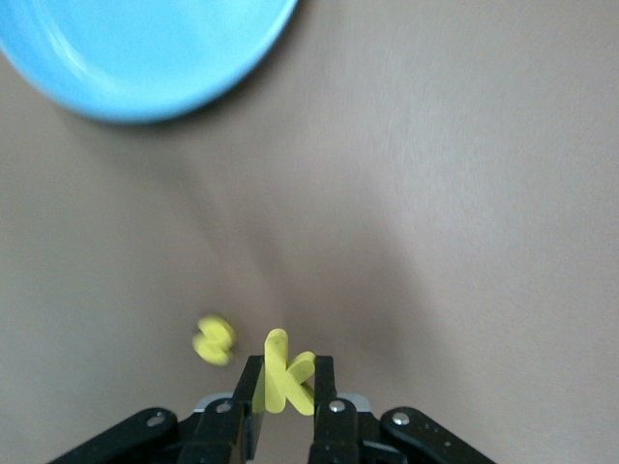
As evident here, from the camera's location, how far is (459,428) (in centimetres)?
21.4

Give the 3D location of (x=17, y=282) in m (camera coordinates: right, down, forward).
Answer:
(-0.198, 0.031, 0.250)

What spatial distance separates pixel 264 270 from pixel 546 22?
0.199 m

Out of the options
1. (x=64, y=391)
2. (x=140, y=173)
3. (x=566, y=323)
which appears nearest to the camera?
(x=566, y=323)

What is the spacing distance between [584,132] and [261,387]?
7.91 inches

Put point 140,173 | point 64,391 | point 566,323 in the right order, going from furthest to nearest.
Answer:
point 64,391, point 140,173, point 566,323

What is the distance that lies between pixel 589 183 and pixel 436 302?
0.328 ft

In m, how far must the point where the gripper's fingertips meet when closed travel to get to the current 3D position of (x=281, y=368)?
0.016

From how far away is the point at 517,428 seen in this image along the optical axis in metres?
0.209

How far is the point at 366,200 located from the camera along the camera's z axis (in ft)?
0.692

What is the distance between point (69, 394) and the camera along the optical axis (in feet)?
0.826

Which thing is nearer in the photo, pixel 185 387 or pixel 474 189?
pixel 474 189

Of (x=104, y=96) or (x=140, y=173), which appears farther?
(x=140, y=173)

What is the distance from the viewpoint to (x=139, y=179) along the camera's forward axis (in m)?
0.230

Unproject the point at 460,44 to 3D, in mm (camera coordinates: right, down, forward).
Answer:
(78, -101, 196)

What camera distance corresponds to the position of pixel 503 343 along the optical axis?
207 millimetres

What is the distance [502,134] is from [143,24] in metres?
0.209

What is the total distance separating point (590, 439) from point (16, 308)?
361 mm

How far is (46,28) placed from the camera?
0.216 metres

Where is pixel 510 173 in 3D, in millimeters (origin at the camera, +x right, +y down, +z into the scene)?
(105, -33, 198)

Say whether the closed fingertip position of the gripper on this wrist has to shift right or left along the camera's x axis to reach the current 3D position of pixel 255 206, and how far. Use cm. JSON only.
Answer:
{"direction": "left", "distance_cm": 2.3}

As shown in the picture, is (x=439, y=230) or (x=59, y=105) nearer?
(x=439, y=230)

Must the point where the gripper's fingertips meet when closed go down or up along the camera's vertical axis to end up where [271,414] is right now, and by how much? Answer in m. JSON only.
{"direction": "down", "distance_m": 0.048}

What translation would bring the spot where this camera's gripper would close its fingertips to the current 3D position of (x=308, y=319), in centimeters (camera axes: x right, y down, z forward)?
(0.8, -1.3, 5.8)

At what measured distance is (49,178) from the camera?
0.785 ft

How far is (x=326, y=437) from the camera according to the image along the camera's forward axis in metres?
0.096

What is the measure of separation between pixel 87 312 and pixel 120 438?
17.2 cm
